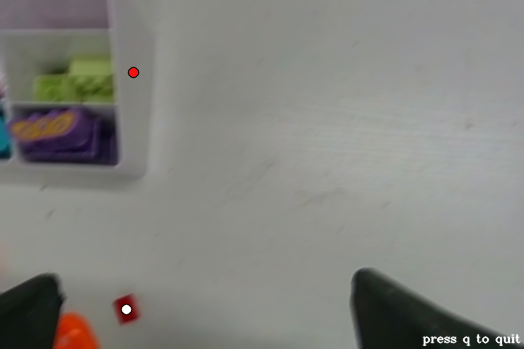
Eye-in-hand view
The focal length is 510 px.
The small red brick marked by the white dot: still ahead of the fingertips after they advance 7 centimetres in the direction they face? yes
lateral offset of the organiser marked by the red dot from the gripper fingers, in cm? left 6.7 centimetres
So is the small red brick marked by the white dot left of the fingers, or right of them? left
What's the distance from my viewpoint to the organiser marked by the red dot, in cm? 41.9 centimetres
